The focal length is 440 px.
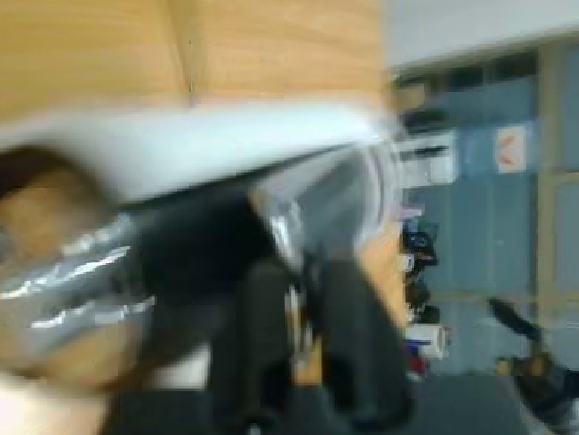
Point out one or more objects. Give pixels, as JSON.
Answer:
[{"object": "lever", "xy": [321, 206]}]

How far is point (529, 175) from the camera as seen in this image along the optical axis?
2571mm

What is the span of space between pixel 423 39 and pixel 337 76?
63.41 inches

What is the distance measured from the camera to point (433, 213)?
2.837 meters

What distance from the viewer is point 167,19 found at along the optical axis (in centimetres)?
42.6

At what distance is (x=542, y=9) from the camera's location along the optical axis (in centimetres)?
187.6

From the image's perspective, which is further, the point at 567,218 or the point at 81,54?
the point at 567,218

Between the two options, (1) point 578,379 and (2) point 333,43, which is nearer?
(1) point 578,379

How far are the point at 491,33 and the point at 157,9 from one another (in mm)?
1950

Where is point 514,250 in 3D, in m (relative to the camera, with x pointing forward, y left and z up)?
(2.675, -1.381, -0.204)

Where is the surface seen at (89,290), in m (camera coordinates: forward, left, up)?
(0.128, 0.059, -0.022)

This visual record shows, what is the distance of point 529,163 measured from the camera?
2.563 metres

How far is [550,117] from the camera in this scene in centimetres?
248.7

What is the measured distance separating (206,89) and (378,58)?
56.8 centimetres

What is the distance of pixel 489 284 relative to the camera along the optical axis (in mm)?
2770

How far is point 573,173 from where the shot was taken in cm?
248.5

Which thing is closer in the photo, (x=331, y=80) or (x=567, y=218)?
(x=331, y=80)

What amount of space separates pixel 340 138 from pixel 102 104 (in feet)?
0.736
